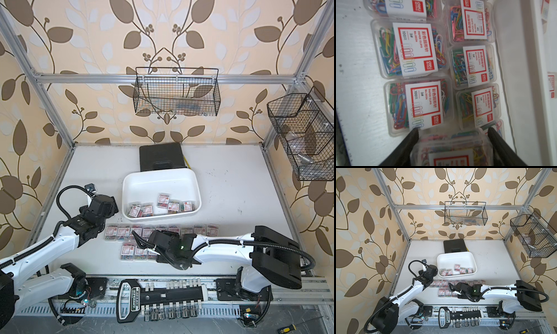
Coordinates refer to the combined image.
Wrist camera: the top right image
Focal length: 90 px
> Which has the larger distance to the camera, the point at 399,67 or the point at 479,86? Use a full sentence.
For the point at 399,67 versus the point at 479,86, the deeper object is the point at 479,86.
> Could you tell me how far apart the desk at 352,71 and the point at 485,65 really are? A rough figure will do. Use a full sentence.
As the crow flies, the desk at 352,71 to the point at 485,65 is 15cm.
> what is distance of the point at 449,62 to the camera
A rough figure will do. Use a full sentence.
The point at 449,62 sits 11cm from the camera.
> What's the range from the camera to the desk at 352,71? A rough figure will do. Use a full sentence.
The desk at 352,71 has a depth from the camera of 10cm.
